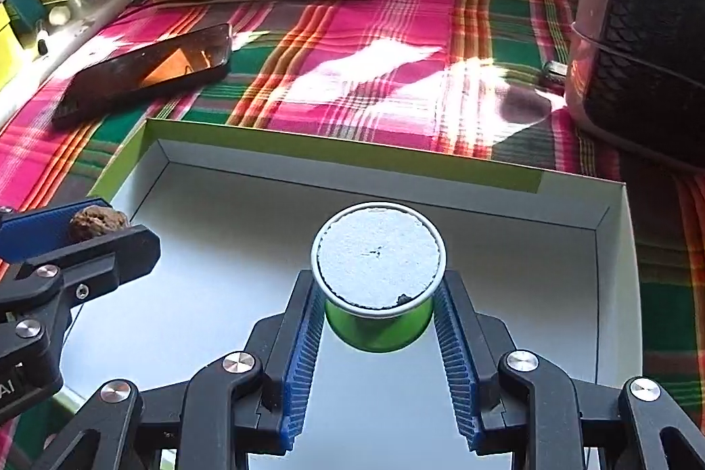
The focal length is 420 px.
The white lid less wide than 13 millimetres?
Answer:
nope
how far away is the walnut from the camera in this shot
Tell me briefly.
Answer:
About 129 millimetres.
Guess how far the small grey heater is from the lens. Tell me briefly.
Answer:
Around 146 millimetres.
